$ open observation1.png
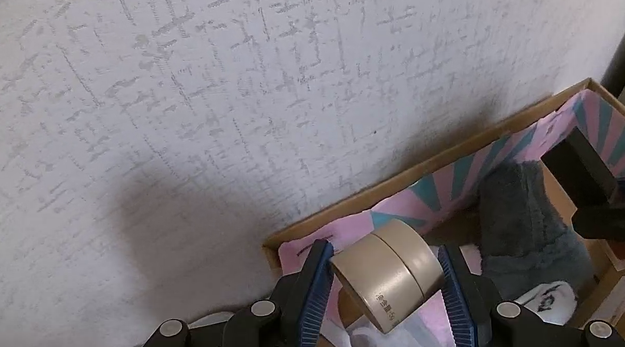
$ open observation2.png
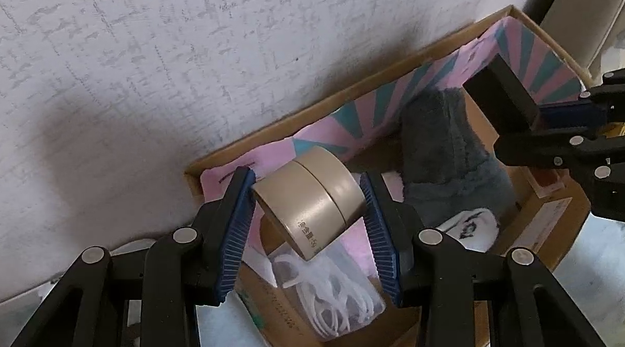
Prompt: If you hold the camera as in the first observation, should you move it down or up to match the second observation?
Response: down

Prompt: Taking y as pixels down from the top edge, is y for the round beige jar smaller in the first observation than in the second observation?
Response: no

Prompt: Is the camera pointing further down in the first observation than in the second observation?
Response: no

